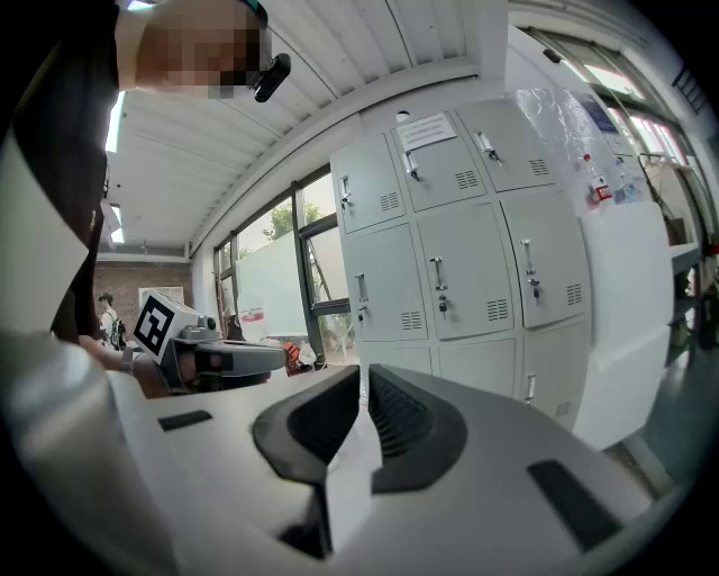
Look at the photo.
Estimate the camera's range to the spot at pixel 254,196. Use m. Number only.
2.06

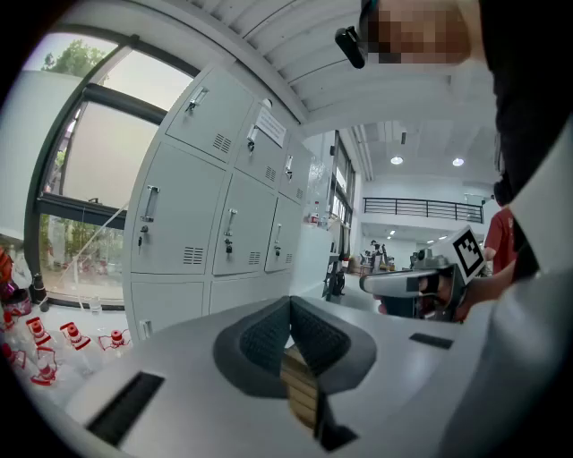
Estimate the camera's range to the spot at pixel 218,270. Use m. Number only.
0.50

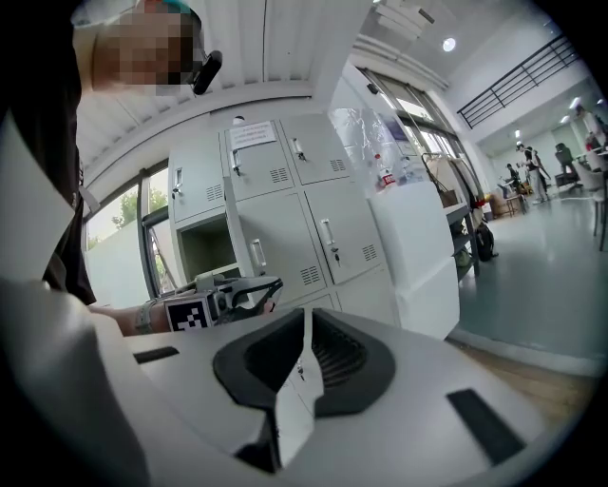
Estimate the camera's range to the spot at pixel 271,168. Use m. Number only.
0.58

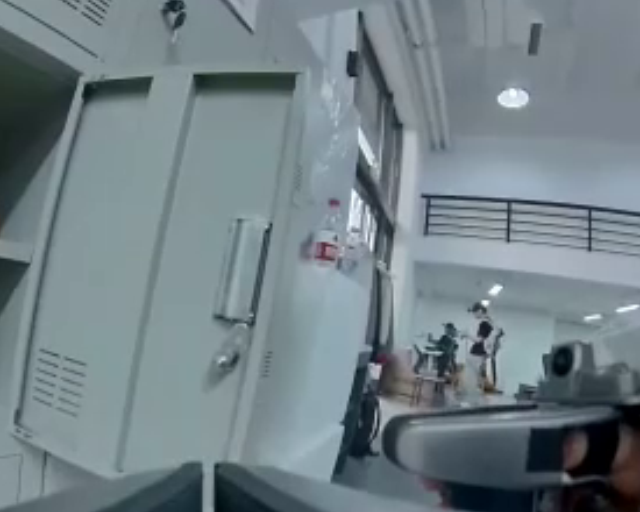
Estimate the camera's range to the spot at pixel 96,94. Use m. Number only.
0.33

